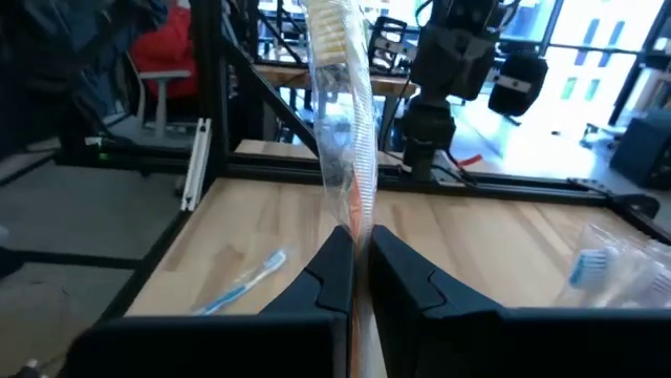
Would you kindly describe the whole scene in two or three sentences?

A black two-fingered gripper holds a toothbrush in clear plastic wrapping upright above a light wooden table. A blue and white toothbrush lies on the left of the table, and clear plastic packaging with blue and white bristles inside is on the right. Behind the table are a black metal frame, a dark robot arm and a bright room with large windows.

From the camera, how far is the surface at (33,146), in cm? Return JSON.

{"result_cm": 238.2}

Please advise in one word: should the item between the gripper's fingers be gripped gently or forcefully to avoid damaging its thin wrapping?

Gently

Estimate the real-world distance between the wrapped toothbrush at (341,116) and the surface at (577,36). (in cm) Return JSON.

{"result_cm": 515.7}

Which one is more in the foreground, the surface at (147,153) or the wrapped toothbrush at (341,116)? Return JSON.

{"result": "wrapped toothbrush at (341,116)"}

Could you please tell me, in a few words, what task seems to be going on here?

Picking up a wrapped toothbrush

I need to know: is the surface at (577,36) over 650 centimeters from the camera? Return JSON.

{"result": false}

